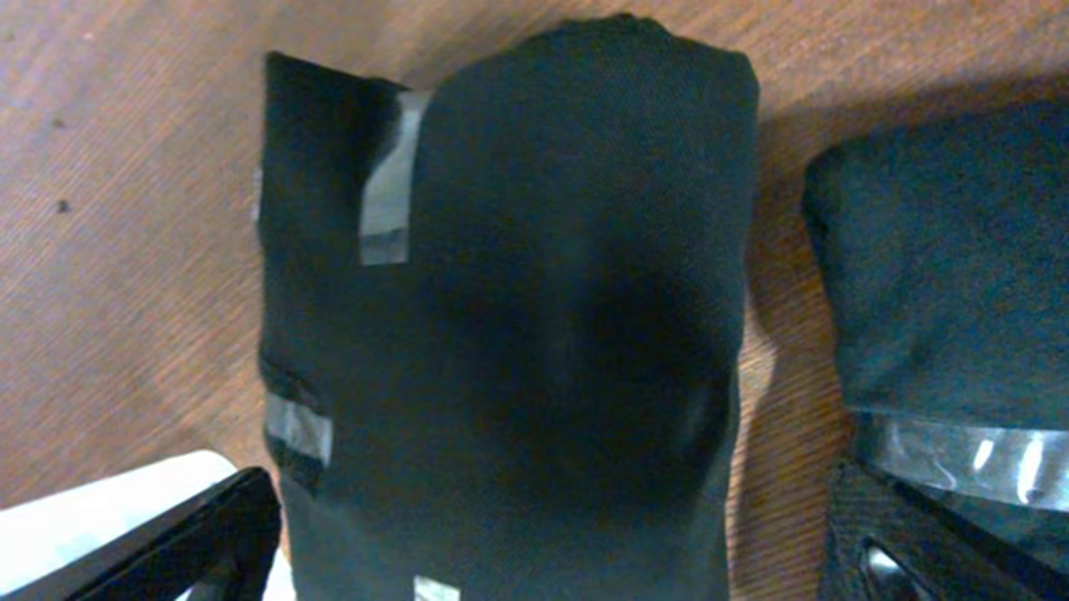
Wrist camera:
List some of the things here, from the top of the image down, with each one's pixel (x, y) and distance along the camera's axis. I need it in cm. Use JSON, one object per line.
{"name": "folded black cloth", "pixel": [942, 249], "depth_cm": 11.1}
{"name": "folded black cloth", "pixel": [516, 379], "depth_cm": 12.1}

